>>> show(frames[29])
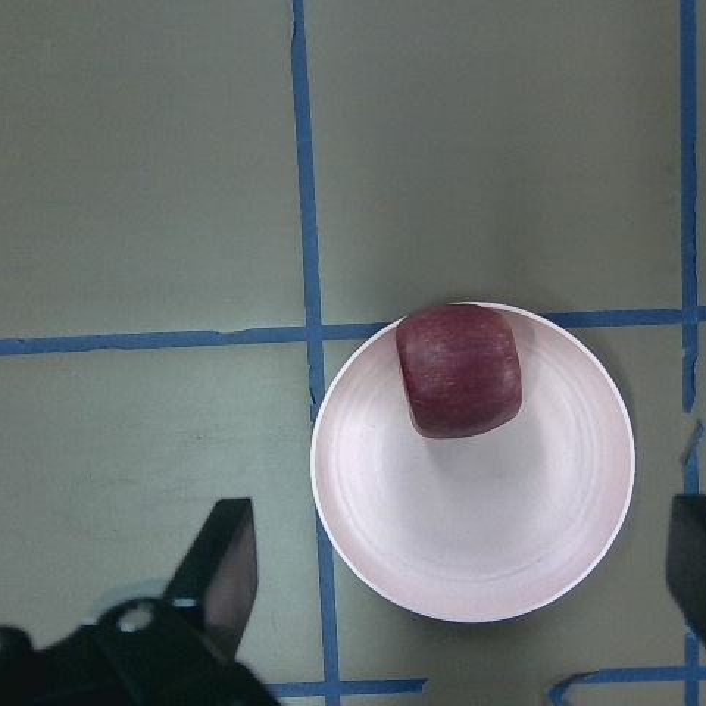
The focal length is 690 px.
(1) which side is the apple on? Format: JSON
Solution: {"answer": "right"}
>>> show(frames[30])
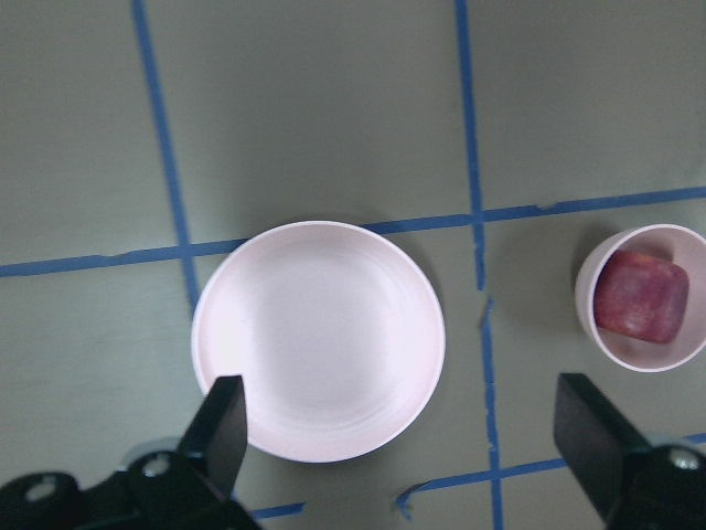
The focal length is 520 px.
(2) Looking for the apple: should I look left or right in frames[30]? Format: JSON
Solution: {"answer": "right"}
